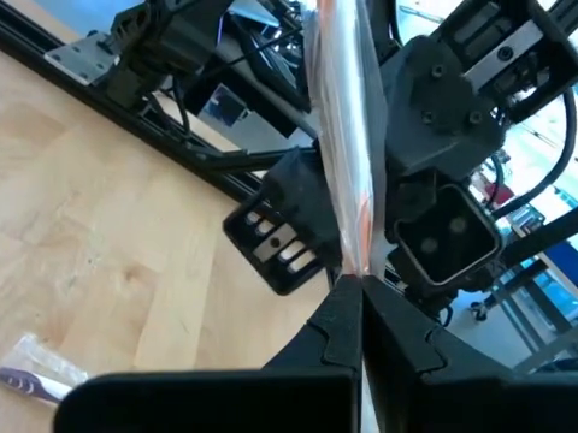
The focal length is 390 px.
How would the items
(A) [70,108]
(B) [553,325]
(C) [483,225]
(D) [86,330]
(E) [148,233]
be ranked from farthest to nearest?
(B) [553,325]
(A) [70,108]
(E) [148,233]
(D) [86,330]
(C) [483,225]

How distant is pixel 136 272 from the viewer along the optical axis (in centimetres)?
34.5

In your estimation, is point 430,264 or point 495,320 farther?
point 495,320

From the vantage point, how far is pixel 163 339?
31.3 centimetres

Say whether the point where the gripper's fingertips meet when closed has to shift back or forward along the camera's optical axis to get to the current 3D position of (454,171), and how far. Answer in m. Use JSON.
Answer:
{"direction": "forward", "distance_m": 0.060}

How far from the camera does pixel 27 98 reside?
1.368ft

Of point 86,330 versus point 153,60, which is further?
point 153,60

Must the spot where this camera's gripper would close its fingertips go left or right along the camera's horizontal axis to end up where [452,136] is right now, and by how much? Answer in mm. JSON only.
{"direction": "right", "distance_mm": 52}

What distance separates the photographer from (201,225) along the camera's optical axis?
46.0 centimetres

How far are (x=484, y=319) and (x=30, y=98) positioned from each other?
4146mm

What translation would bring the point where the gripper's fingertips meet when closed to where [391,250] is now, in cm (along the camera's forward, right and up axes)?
(10.7, 3.9, 0.1)

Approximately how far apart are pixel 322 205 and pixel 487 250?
9.3 cm

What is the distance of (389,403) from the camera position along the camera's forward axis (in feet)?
0.245

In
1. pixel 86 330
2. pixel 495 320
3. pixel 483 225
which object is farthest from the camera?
pixel 495 320

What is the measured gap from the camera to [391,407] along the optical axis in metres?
0.074

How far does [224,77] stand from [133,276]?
2.131 feet

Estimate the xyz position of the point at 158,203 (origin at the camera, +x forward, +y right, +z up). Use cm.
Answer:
(43.5, -14.0, 1.4)

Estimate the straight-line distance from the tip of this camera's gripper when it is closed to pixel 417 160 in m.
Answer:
0.081

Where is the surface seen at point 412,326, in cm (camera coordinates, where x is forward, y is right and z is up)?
(7.2, 2.4, -2.1)

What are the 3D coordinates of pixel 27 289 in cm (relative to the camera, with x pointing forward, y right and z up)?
(27.3, -17.4, -4.9)

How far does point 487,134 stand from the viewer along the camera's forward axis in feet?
0.530

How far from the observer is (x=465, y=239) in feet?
0.658

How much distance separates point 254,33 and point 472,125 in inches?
41.01

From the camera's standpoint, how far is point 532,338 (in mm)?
3314

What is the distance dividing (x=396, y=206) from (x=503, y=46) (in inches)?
3.43

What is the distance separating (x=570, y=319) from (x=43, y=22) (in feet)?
13.053
